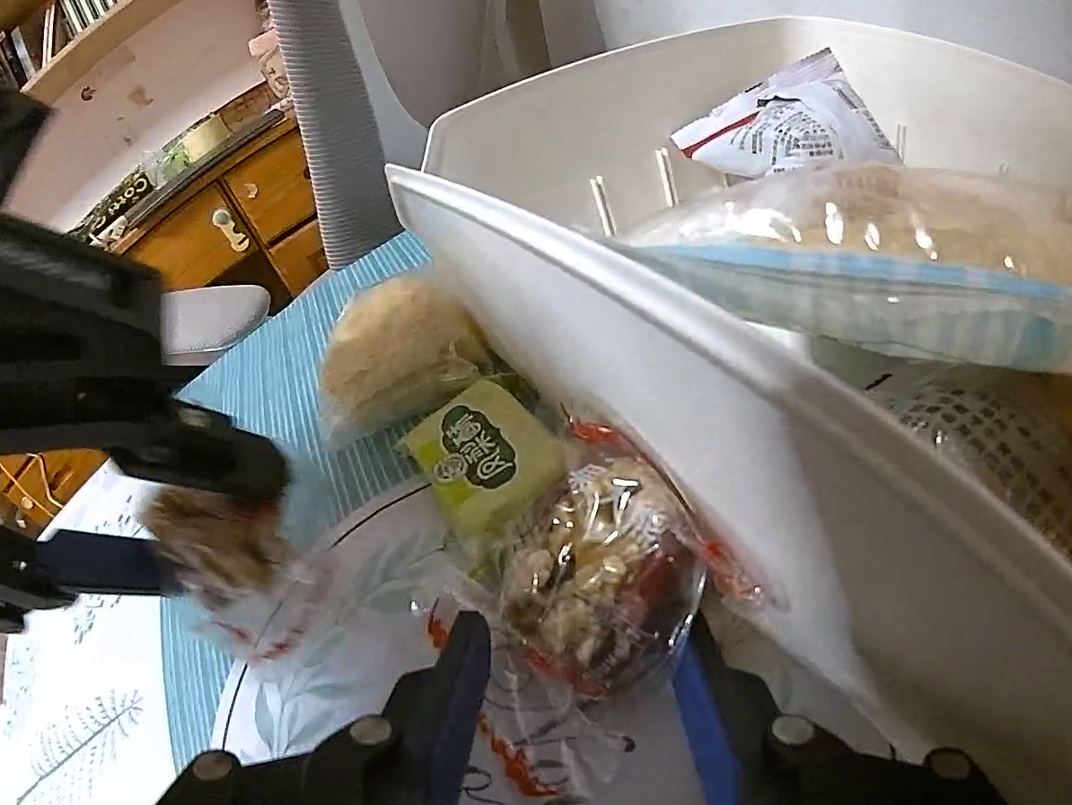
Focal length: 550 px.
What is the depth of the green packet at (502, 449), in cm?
16.5
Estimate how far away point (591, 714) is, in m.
0.127
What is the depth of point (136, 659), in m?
0.173
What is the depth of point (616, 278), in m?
0.075
